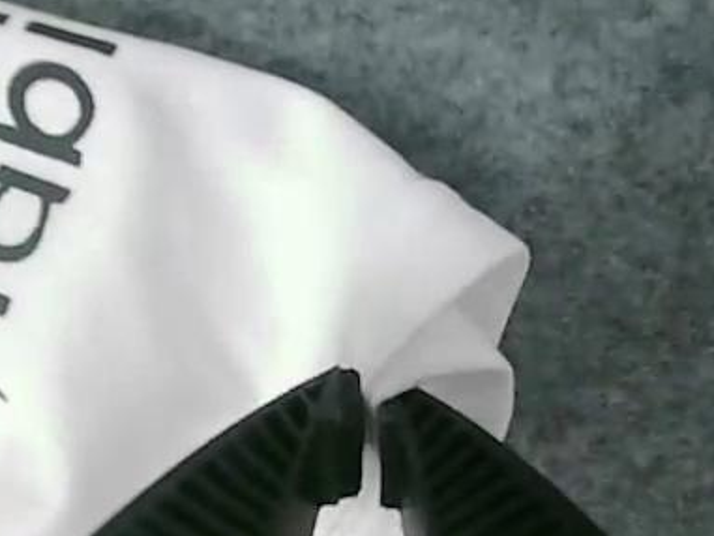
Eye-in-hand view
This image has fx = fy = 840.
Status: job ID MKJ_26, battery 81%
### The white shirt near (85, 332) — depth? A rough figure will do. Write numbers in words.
twelve centimetres

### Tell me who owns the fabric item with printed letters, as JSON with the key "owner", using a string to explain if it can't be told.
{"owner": "can't tell from the photo"}

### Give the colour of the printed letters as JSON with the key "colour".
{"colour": "black"}

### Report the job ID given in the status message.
MKJ_26

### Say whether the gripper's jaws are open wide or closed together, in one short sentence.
The gripper's jaws are closed together, pinching the fabric.

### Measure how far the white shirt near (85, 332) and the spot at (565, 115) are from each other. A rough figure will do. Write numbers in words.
eight centimetres

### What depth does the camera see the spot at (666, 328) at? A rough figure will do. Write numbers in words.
fourteen centimetres

